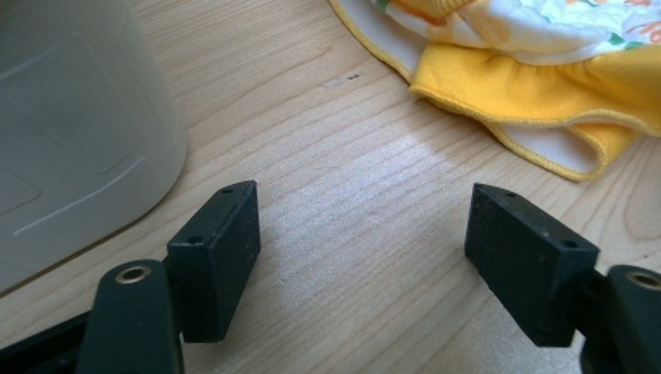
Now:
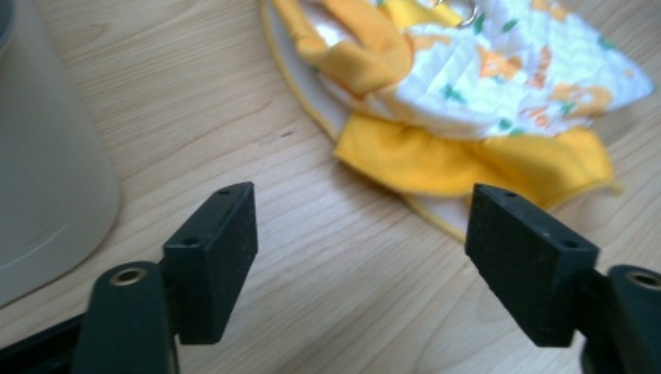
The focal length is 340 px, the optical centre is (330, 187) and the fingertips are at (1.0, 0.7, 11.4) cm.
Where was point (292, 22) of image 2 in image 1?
out of view
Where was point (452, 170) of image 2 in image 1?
[549, 100]
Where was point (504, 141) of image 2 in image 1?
[620, 54]
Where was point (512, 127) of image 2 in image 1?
[626, 41]
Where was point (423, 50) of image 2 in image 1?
out of view
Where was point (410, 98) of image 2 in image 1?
[505, 12]
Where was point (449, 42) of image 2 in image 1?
out of view
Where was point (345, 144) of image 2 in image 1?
[424, 77]
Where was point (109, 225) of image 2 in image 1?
[178, 172]
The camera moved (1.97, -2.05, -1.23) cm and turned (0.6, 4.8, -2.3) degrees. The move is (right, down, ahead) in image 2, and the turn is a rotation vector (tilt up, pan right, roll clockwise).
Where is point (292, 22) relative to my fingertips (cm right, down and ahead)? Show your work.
Match in image 1: out of view, so can't triangulate
Estimated depth ≈ 15.6 cm
Right of the camera = (x - centre x) * depth / focal length = (292 - 330) * 15.6 / 340 = -1.7 cm
Down from the camera = (y - centre y) * depth / focal length = (22 - 187) * 15.6 / 340 = -7.6 cm
From the fingertips = (right, down, depth) - fingertips = (-1.7, -7.6, 15.6) - (1.0, 0.7, 11.4) = (-2.7, -8.3, 4.2) cm
Between the fingers? no
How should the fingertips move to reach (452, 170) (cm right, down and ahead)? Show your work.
Match in image 1: (549, 100)
Lens distortion: small
Corrected for the turn = (549, 100) rotated by (-0.6, -4.8, 2.3) degrees = (513, 116)
Disparity in x = 513 - 452 = 61 px
Pixels from centre = 513 - 330 = 183 px
Depth = (focal length * move right - pixels from centre * move ahead) / disparity = (340 * 1.97 - 183 * (-1.23)) / 61 = (669.8 - (-225.09)) / 61 = 894.89 / 61 = 14.7 cm
Right of the camera = (x - centre x) * depth / focal length = (452 - 330) * 14.7 / 340 = 5.3 cm
Down from the camera = (y - centre y) * depth / focal length = (170 - 187) * 14.7 / 340 = -0.7 cm
From the fingertips = (right, down, depth) - fingertips = (5.3, -0.7, 14.7) - (1.0, 0.7, 11.4) = (4.3, -1.4, 3.3) cm
Between the fingers? no
